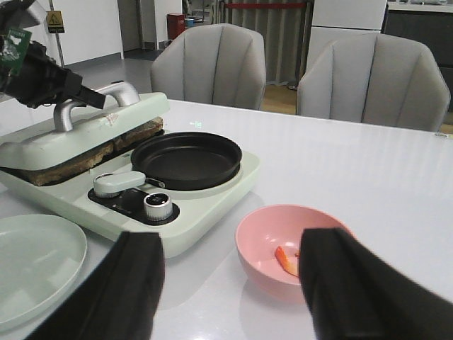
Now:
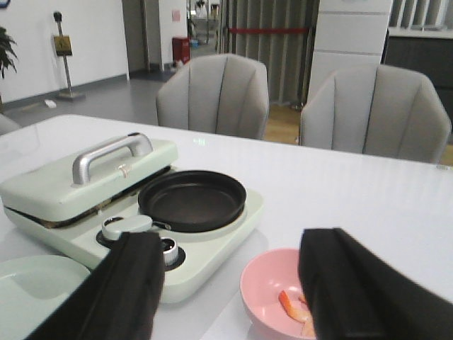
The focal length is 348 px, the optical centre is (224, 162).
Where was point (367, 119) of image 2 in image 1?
[366, 90]
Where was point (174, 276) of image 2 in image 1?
[169, 229]
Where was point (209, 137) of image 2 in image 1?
[205, 106]
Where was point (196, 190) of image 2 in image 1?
[191, 152]
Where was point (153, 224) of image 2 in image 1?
[147, 181]
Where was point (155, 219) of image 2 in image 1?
[148, 176]
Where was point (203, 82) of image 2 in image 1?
[198, 53]
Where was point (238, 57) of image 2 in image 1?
[234, 27]
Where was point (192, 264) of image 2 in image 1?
[187, 219]
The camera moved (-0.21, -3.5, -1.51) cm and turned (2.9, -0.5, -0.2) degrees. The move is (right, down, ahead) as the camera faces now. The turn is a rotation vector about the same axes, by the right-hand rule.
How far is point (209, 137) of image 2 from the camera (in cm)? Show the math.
Match in image 1: (205, 106)
Lens distortion: small
With the camera's turn undone = (205, 106) rotated by (-2.9, 0.5, 0.2) degrees = (208, 124)
Parallax in y = 124 − 137 = -13 px
Pixels from centre = 124 − 162 = -38 px
Depth = (focal length × move down − pixels from centre × move ahead) ÷ parallax = (348 × (-3.5) − (-38) × (-1.51)) ÷ (-13) = (-1218 − 57.38) ÷ (-13) = -1275.38 ÷ (-13) = 98.1 cm
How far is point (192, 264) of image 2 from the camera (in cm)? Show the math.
Match in image 1: (187, 219)
Lens distortion: small
With the camera's turn undone = (187, 219) rotated by (-2.9, 0.5, 0.2) degrees = (189, 237)
Parallax in y = 237 − 264 = -27 px
Pixels from centre = 237 − 162 = 75 px
Depth = (focal length × move down − pixels from centre × move ahead) ÷ parallax = (348 × (-3.5) − 75 × (-1.51)) ÷ (-27) = (-1218 − (-113.25)) ÷ (-27) = -1104.75 ÷ (-27) = 40.9 cm
